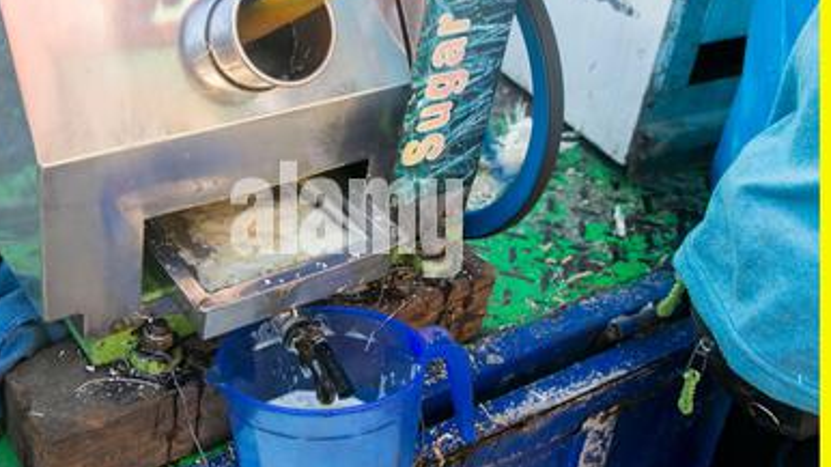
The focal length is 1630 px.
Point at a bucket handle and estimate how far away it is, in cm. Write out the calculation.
Position in the image: (455, 377)
Opposite edges: (438, 328), (476, 440)
Size in pixels = sqrt((476 - 438)^2 + (440 - 328)^2) = 118 px
True size ≈ 10.0 cm
Distance from the camera = focal length * true size / size in pixels = 1630 * 10.0 / 118 = 138.1 cm
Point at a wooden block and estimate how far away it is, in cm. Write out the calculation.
Position in the image: (156, 420)
Opposite edges: (18, 450), (491, 282)
Size in pixels = sqrt((491 - 18)^2 + (450 - 282)^2) = 502 px
True size ≈ 42.0 cm
Distance from the camera = focal length * true size / size in pixels = 1630 * 42.0 / 502 = 136.4 cm
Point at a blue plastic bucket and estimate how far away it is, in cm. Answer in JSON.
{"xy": [334, 442], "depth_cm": 131.8}
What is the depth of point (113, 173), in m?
1.24
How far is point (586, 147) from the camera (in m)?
1.88
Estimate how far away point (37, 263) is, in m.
1.27
